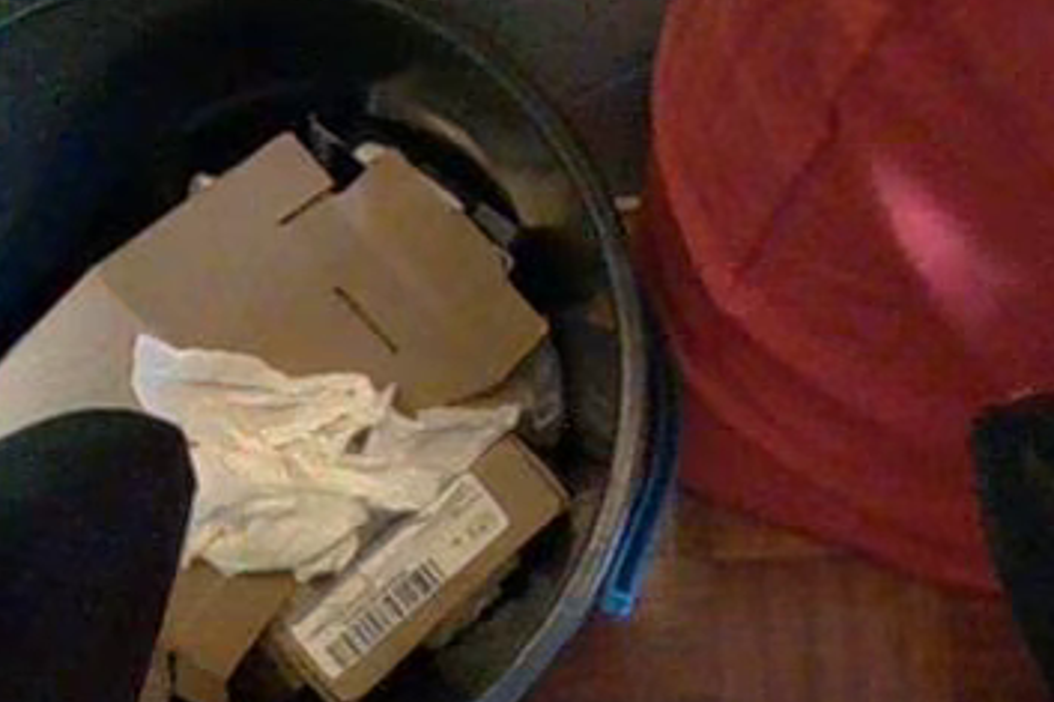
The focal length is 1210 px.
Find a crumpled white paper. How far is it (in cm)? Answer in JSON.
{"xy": [300, 452], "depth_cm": 48.8}
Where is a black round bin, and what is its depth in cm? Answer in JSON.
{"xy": [192, 383], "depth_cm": 48.8}
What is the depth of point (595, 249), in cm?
40.4
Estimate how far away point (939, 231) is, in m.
0.263
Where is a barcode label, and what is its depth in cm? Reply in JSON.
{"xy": [401, 589], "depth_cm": 46.4}
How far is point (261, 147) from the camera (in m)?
0.497
